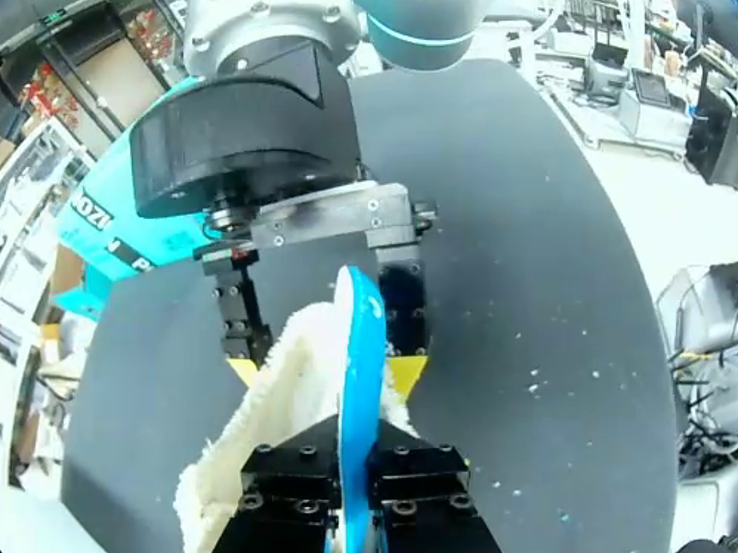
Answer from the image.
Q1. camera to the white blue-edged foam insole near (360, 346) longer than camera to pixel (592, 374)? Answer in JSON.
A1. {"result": false}

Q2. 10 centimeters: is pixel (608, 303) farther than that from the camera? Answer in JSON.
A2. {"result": true}

